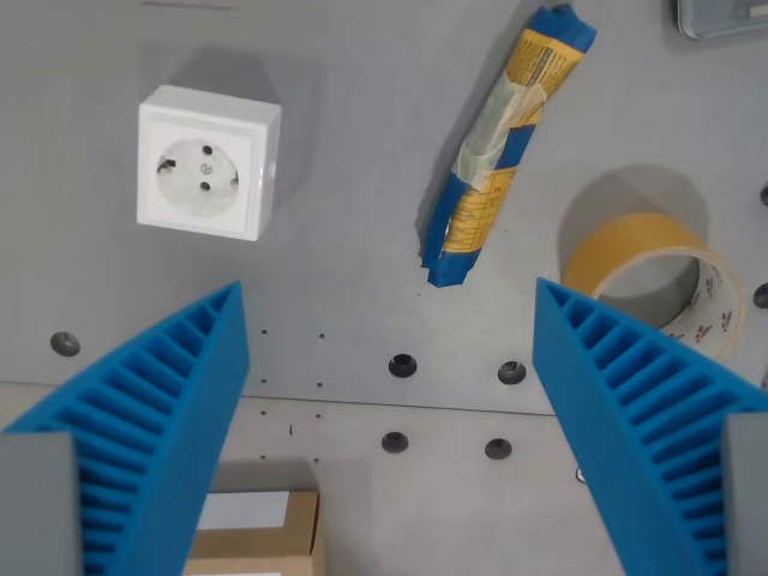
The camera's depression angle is 64 degrees.
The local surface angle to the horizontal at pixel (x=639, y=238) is 90 degrees.
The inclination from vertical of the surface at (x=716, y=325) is 11 degrees.
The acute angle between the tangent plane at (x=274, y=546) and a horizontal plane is 89 degrees.
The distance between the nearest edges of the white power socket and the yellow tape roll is 17.4 cm.
